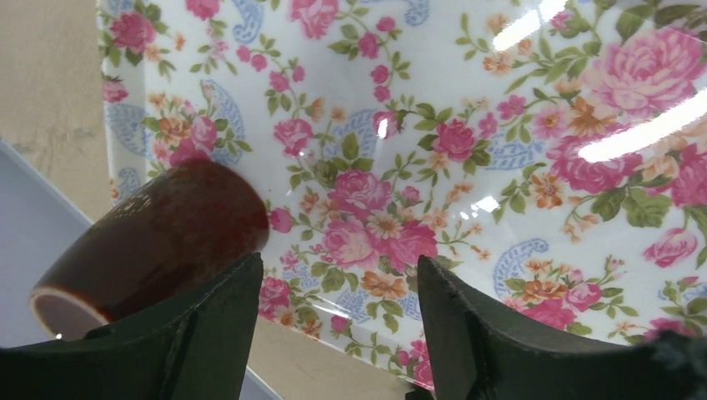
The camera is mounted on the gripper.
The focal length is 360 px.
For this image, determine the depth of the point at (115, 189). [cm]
About 19.5 centimetres from the camera.
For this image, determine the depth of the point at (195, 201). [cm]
About 16.5 centimetres from the camera.
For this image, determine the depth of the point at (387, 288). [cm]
About 19.9 centimetres from the camera.
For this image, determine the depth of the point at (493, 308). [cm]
About 8.9 centimetres from the camera.
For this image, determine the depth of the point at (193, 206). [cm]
About 16.2 centimetres from the camera.
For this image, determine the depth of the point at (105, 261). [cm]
About 13.1 centimetres from the camera.
